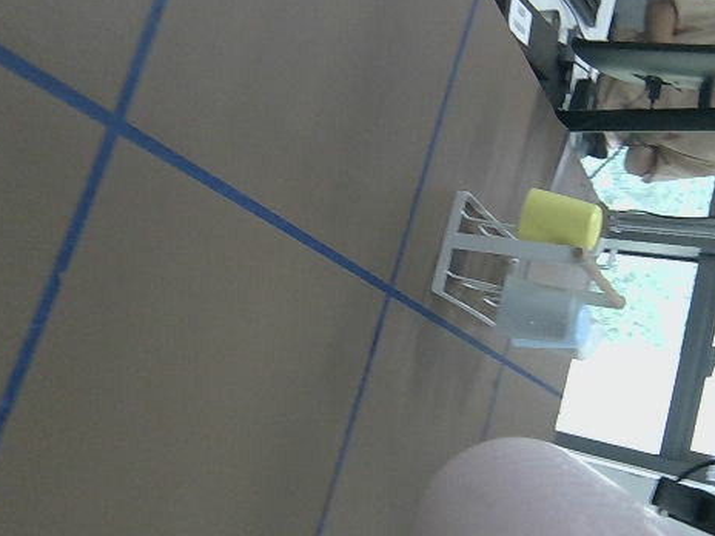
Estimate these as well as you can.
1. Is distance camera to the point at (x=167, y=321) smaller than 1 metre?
yes
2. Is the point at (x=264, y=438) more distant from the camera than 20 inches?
yes
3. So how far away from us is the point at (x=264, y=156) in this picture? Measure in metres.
0.586 metres
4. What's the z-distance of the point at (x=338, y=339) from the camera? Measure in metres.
0.709 metres
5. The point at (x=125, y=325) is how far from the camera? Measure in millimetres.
488 millimetres
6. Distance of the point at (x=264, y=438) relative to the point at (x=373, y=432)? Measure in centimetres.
19.4 centimetres
